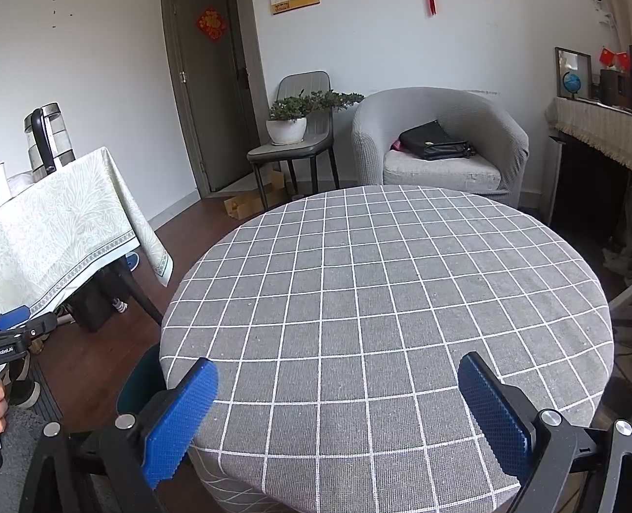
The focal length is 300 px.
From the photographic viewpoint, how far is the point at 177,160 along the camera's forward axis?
2.198 meters

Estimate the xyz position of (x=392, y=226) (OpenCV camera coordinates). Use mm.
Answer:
(98, -39, 378)

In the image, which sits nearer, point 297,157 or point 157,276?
point 157,276

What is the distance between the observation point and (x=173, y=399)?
0.272ft

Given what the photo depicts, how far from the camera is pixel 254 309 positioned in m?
0.282

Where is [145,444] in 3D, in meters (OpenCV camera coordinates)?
(-0.049, 0.052, 0.062)

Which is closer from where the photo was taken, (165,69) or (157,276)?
(157,276)

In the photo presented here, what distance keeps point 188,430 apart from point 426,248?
30.1 centimetres

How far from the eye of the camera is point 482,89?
1.246 meters

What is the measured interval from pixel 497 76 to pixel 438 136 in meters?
0.546

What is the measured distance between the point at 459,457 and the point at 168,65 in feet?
9.011

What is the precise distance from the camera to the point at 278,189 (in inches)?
76.92

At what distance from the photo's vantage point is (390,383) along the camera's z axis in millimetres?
189

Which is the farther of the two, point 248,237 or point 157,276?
point 157,276

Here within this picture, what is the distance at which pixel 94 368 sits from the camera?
0.920m

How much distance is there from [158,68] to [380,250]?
2.471 meters

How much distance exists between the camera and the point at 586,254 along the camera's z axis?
100.9cm
